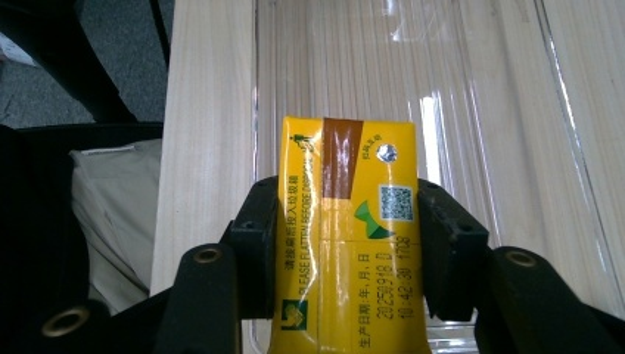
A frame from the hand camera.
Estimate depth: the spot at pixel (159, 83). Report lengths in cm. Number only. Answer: 93.5
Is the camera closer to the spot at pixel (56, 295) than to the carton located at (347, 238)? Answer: no
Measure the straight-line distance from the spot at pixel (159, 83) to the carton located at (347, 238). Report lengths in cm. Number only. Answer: 101.6
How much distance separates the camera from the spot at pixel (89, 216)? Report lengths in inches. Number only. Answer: 11.9
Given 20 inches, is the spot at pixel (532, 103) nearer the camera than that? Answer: yes
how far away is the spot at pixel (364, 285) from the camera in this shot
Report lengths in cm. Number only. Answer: 7.1
